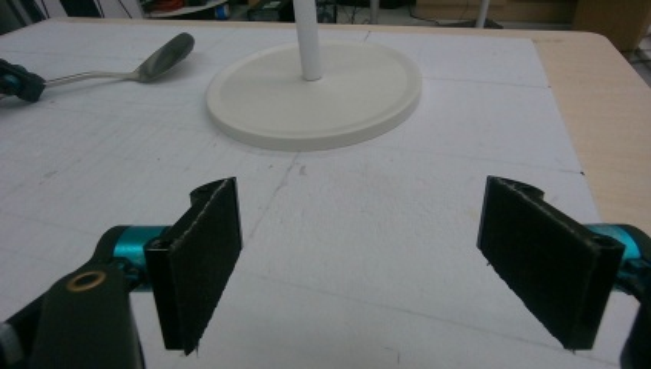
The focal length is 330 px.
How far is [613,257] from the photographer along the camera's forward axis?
6.2 cm

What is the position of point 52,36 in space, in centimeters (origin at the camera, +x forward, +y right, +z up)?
(53.4, -43.8, 23.8)

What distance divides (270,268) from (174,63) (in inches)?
11.84

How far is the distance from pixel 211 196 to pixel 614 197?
9.85 inches

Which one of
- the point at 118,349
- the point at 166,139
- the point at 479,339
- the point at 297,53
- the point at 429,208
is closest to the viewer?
the point at 118,349

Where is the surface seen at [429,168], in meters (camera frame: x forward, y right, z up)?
(0.235, 0.073, 0.011)

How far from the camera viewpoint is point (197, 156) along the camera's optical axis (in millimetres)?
263

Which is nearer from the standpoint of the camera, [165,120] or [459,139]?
[459,139]

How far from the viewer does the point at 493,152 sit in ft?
0.796

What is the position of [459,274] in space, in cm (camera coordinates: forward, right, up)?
(17.3, 7.0, -4.7)

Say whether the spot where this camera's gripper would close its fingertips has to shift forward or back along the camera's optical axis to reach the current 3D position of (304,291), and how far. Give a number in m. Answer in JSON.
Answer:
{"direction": "forward", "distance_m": 0.059}

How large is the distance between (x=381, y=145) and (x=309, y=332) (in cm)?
15.1

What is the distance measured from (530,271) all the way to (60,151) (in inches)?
13.56

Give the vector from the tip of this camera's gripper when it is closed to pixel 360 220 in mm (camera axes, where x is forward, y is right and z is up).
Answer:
(91, 12, -16)

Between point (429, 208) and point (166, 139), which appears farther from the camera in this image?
point (166, 139)

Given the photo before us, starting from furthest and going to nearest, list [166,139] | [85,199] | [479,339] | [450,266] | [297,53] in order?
[297,53] > [166,139] > [85,199] > [450,266] > [479,339]

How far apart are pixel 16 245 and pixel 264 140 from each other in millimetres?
172

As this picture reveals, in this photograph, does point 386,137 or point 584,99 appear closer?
point 386,137

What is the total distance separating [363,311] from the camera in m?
0.161

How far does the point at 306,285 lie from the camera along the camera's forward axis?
17.4 centimetres

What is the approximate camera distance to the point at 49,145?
11.46 inches

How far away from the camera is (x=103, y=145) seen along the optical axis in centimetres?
28.5

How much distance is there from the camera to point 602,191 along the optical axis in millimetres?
217

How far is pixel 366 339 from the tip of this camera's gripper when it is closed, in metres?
0.076

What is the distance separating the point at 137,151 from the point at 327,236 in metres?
0.184

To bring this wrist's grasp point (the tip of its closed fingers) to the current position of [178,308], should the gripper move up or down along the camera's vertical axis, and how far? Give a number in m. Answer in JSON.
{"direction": "down", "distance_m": 0.018}

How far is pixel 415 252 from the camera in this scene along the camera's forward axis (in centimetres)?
18.4
